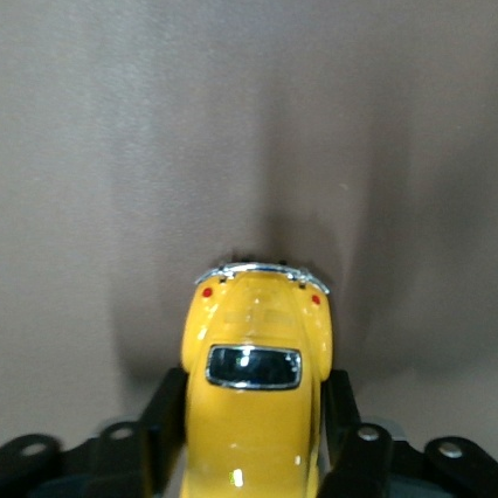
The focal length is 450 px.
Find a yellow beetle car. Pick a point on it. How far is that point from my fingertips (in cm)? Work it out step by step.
Where the fingertips would meet: at (258, 393), depth ≈ 16.4 cm
Yellow beetle car: at (257, 331), depth ≈ 13.0 cm
Forward = object depth - fingertip depth = 13.0 - 16.4 = -3.4 cm
Right of the fingertips ≈ 0.2 cm
Down from the fingertips ≈ -3.1 cm
Straight-line distance = √(forward² + right² + down²) = √((-3.4)² + 0.2² + (-3.1)²) = 4.6 cm
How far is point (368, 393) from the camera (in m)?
0.16
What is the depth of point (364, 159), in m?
0.14
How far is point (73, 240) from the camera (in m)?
0.14
